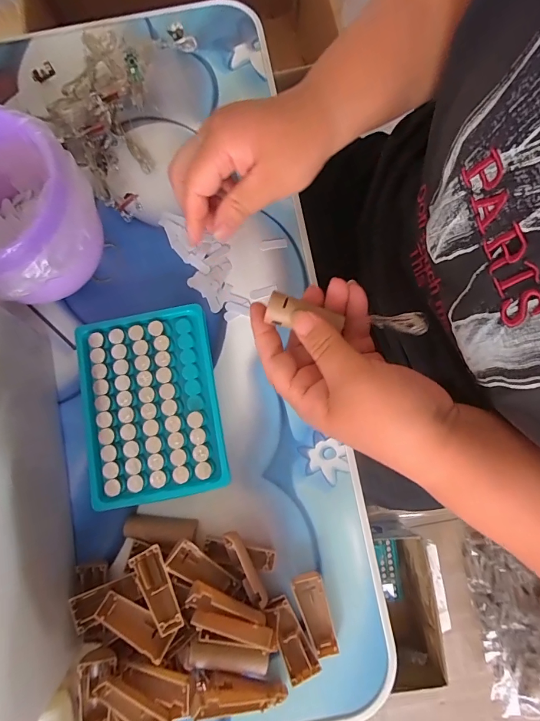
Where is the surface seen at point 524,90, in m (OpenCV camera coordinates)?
(0.111, -0.118, 0.166)

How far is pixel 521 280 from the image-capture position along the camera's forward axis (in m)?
0.180

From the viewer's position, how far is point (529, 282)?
177 mm

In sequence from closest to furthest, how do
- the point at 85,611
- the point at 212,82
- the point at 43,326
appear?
1. the point at 85,611
2. the point at 43,326
3. the point at 212,82

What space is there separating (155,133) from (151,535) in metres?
0.326

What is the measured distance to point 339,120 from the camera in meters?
0.252

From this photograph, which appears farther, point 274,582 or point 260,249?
point 260,249

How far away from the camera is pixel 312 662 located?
0.248 m

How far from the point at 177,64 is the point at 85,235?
0.673 ft

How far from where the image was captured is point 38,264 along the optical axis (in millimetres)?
234

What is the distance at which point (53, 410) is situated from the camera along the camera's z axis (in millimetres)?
279

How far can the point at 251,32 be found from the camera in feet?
1.144

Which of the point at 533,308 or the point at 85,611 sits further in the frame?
the point at 85,611

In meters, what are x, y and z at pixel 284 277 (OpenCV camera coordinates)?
(0.012, -0.067, 0.304)

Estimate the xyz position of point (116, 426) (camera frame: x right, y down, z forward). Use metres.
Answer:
(-0.110, 0.047, 0.271)

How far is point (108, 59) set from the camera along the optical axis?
12.82 inches

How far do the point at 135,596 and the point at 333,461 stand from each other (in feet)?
0.521

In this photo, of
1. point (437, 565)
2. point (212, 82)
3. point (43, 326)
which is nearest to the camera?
point (43, 326)

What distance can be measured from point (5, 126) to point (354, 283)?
0.801ft

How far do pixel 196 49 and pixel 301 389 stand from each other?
327 millimetres

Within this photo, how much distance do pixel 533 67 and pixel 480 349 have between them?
0.130 m

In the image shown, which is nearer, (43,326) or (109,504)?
(109,504)

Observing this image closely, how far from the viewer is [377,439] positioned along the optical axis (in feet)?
0.681
